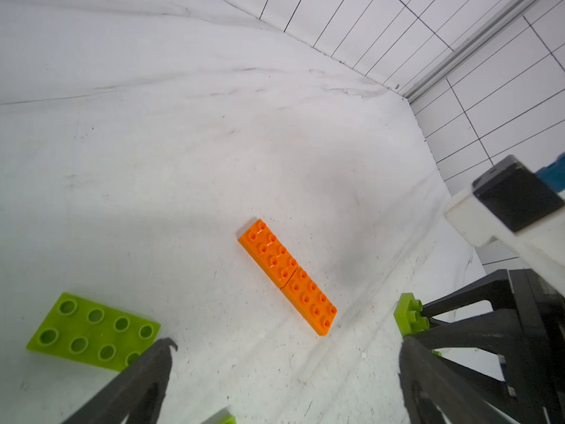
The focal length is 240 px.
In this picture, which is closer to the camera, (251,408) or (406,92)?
(251,408)

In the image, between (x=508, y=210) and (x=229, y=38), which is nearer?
(x=508, y=210)

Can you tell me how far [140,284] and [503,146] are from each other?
30.18 inches

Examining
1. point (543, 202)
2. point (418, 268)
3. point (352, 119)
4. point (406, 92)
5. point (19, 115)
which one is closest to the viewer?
point (543, 202)

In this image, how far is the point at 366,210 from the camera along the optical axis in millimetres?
382

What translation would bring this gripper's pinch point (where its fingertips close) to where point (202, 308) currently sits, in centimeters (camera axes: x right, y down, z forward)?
(-6.2, 2.5, 9.9)

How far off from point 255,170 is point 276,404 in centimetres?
21.7

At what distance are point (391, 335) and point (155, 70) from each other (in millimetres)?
406

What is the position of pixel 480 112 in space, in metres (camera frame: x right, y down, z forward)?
(0.493, -0.232, 0.617)

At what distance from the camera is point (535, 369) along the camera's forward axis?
0.13 metres

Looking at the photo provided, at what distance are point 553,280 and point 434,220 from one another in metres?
0.41

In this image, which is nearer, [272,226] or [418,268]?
[272,226]

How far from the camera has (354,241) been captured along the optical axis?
33.7cm

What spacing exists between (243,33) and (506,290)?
439mm

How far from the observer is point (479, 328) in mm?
157

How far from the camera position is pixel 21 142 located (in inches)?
6.52

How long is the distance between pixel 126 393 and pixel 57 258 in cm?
13.9

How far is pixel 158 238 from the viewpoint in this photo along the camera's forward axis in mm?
194

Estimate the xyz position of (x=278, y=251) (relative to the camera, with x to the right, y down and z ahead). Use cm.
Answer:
(-0.5, 3.8, 24.3)

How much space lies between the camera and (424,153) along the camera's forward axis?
627 mm

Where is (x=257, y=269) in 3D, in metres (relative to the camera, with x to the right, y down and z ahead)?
(-0.024, 0.054, 0.235)

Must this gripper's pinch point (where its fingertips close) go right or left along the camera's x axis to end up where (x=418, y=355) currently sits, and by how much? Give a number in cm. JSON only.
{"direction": "right", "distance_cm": 5.0}

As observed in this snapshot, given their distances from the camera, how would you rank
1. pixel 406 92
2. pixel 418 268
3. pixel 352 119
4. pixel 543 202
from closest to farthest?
pixel 543 202, pixel 418 268, pixel 352 119, pixel 406 92

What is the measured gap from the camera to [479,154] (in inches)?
24.14

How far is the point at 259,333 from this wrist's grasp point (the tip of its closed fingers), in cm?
12.9

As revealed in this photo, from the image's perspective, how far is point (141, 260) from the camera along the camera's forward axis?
0.18m

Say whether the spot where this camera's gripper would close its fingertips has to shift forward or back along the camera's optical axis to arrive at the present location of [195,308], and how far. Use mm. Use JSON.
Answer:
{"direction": "forward", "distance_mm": 96}
